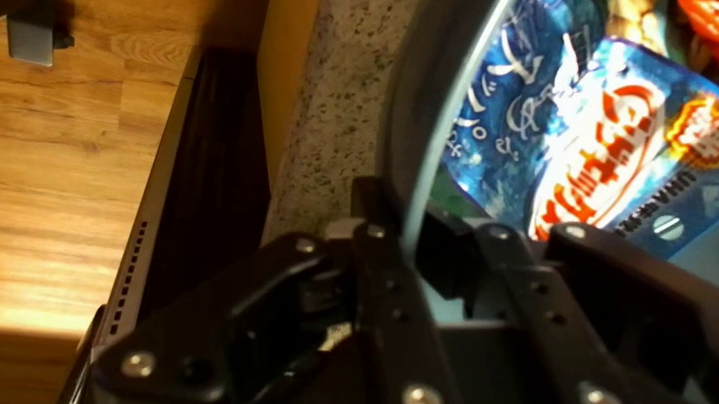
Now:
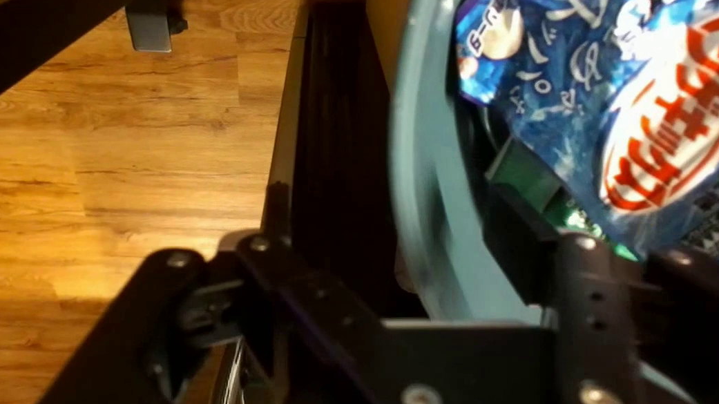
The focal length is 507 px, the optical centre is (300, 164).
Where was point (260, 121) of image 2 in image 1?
[138, 149]
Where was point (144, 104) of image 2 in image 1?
[11, 114]
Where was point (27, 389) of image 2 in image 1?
out of view
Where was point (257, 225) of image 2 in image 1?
[120, 255]
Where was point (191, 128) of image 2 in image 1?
[61, 146]
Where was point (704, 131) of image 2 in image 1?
moved
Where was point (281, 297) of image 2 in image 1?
on the gripper
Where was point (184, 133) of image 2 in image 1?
[52, 150]
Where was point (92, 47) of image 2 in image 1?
out of view
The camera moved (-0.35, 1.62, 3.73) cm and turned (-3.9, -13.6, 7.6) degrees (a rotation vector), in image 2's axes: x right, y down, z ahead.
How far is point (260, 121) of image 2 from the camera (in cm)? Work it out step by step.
In image 1: (138, 149)
Lens distortion: small
Corrected for the turn = (138, 149) rotated by (3.9, 13.6, -7.6) degrees = (260, 129)
Parallax in y = 129 - 121 = 8 px, too small to triangulate
Depth by eye ≈ 124.3 cm
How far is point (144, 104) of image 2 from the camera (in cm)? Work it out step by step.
In image 1: (11, 114)
Lens distortion: small
Corrected for the turn = (11, 114) rotated by (3.9, 13.6, -7.6) degrees = (147, 113)
Parallax in y = 113 - 104 = 9 px, too small to triangulate
Depth by eye ≈ 122.5 cm
